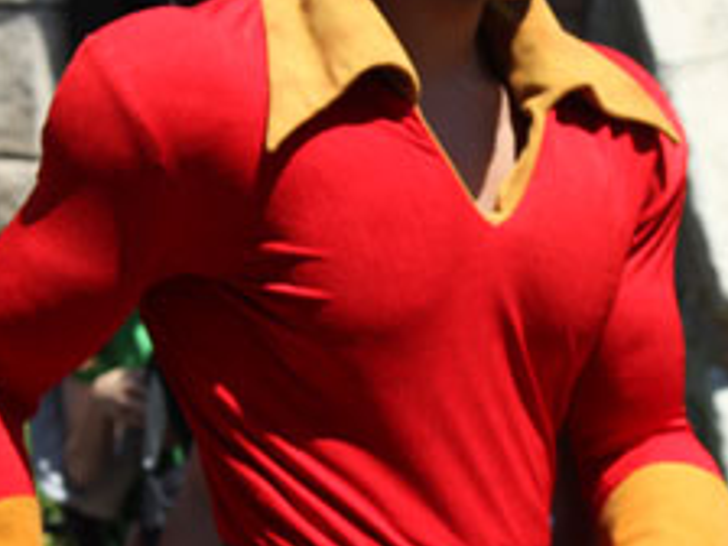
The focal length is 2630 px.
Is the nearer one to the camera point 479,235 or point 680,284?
point 479,235

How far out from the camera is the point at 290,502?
2.48 metres

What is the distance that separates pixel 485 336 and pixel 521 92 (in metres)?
0.28

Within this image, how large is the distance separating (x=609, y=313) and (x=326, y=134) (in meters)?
0.37

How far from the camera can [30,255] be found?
246 cm

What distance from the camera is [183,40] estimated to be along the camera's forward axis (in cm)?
247

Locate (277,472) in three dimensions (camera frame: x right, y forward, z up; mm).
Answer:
(-80, 2480, -187)

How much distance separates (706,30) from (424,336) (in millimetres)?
5174

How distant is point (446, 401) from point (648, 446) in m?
0.30

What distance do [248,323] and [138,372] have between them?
1293 millimetres

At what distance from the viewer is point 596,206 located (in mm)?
2573

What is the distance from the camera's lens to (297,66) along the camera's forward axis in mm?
2467

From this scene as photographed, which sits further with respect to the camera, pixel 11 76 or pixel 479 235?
pixel 11 76

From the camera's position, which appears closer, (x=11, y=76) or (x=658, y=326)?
(x=658, y=326)

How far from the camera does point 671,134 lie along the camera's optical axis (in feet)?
8.91

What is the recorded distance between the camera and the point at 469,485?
250 cm

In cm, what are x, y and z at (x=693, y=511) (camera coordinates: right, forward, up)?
(33, 261, -24)

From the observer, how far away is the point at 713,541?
2.60 metres

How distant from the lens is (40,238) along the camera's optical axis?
2455 mm

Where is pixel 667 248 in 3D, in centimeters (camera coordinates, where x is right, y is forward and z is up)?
(31, 270, 2)

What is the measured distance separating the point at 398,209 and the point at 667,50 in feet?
16.5
